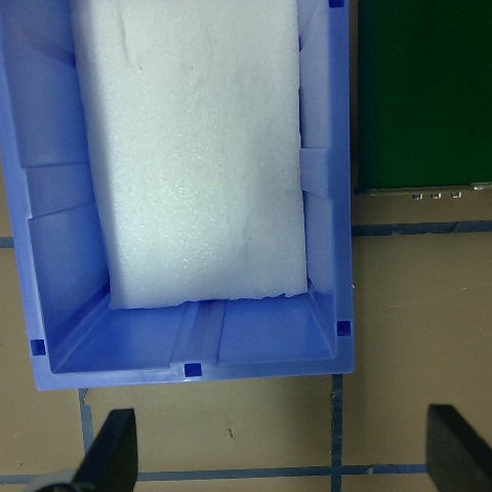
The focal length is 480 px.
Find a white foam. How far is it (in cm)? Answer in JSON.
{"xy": [191, 81], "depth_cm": 37.1}
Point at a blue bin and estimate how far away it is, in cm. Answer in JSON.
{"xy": [86, 345], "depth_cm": 34.6}
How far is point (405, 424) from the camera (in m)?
0.469
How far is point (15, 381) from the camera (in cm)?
45.8
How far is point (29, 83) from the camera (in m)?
0.307
